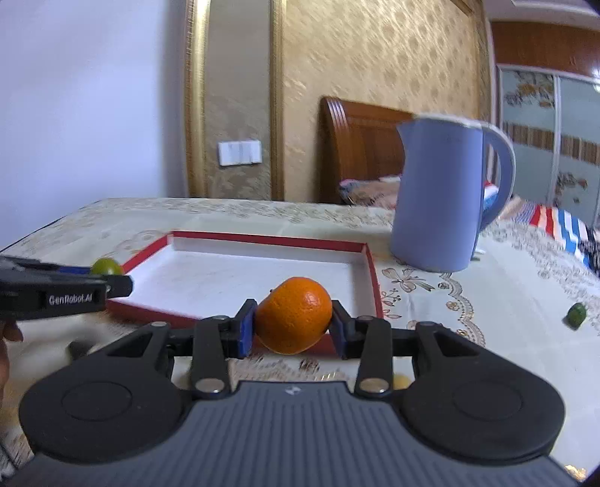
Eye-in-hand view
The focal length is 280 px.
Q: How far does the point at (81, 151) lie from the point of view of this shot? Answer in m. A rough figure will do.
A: 0.79 meters.
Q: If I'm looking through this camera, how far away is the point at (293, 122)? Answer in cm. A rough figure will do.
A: It's 120 centimeters away.
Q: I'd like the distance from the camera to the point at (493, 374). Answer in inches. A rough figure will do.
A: 2 inches.
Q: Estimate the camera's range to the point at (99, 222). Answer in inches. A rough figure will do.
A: Estimated at 24 inches.
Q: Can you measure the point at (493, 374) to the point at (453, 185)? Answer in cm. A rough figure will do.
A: ~37 centimeters
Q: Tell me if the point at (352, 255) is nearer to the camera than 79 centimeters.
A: yes
